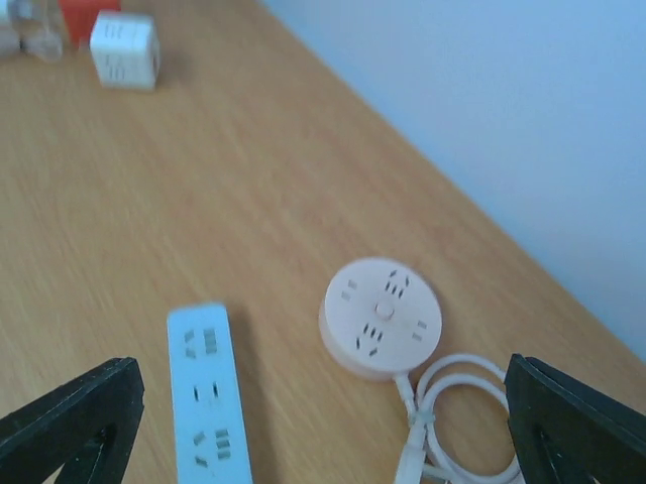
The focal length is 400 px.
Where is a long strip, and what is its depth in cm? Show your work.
Pixel: (207, 394)
Edge pixels: (172, 397), (239, 393)
Size in the image = sqrt((239 - 172)^2 + (397 - 393)^2) = 67 px
Actual size ≈ 4.4 cm
Distance from the camera = focal length * actual size / size in the image = 400 * 4.4 / 67 = 26.3 cm
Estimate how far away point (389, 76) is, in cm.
47.8
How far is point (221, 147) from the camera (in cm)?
43.7
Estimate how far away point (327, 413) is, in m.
0.304
